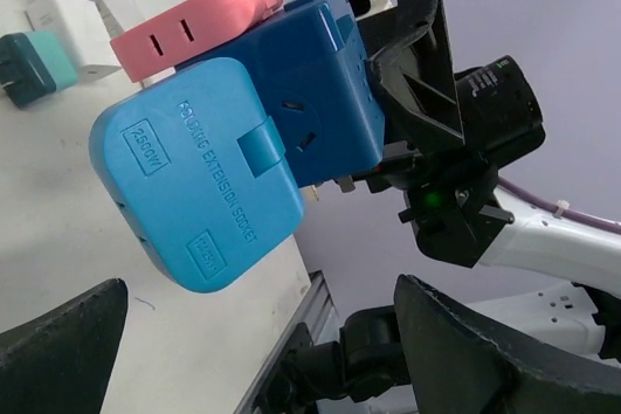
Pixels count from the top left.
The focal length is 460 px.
Before grasping, the arm should get the pink adapter into the image centre. Should the camera yaw left or right? Answer: left
If you rotated this photo by 180 degrees, would the light blue plug be the lower of the two, compared with the pink adapter? Answer: no
For a loop over y counting down from height-1 in top-left-origin pixel coordinates, which is reached first, the pink adapter or the light blue plug? Answer: the light blue plug
Does the pink adapter fall inside the right half of the frame? Answer: no
